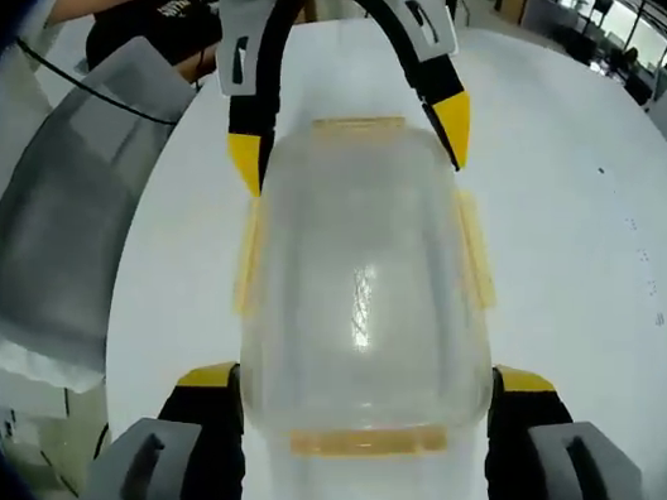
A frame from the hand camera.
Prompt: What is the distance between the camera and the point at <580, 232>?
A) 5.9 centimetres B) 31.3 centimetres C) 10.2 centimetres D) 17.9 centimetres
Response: D

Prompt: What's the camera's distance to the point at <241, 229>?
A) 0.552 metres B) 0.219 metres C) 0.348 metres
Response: B

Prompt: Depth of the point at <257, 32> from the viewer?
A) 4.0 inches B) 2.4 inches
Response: A

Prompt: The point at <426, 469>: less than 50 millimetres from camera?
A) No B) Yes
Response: A

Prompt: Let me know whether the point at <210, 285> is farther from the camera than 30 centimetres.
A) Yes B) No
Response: B

